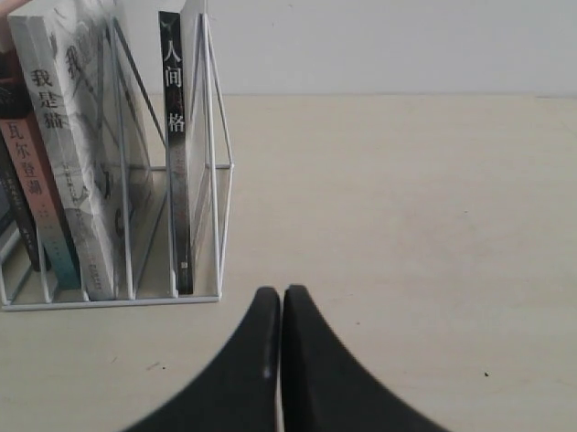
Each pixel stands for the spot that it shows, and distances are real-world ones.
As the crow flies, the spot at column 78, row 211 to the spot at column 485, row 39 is 564 mm.
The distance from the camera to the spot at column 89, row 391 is 295 mm.
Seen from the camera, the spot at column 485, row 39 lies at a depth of 610 mm.
